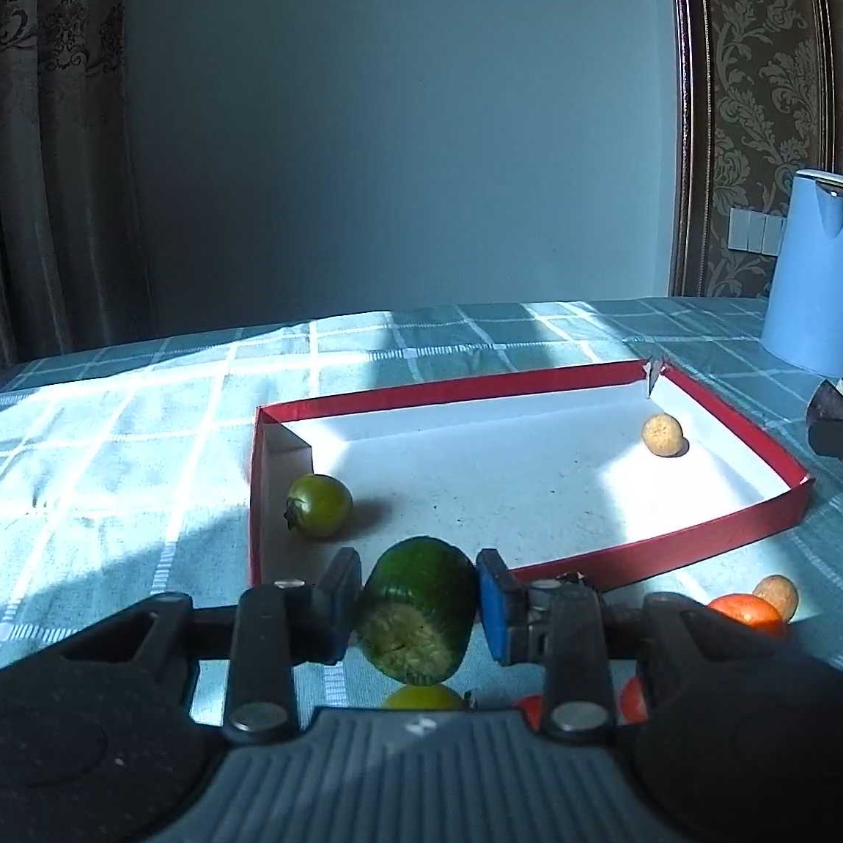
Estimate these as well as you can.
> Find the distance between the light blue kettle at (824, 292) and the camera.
Somewhere near 48.2 centimetres.
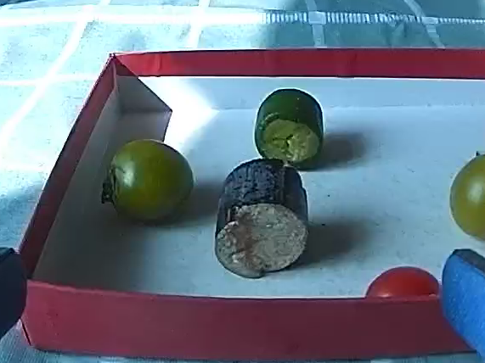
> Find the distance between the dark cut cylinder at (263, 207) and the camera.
Somewhere near 22.3 centimetres.
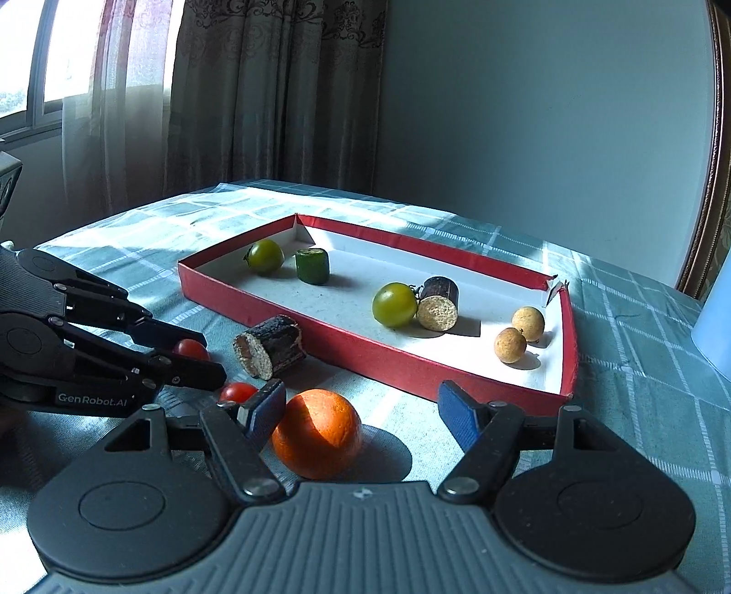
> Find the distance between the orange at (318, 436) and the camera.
Somewhere near 12.6 centimetres.
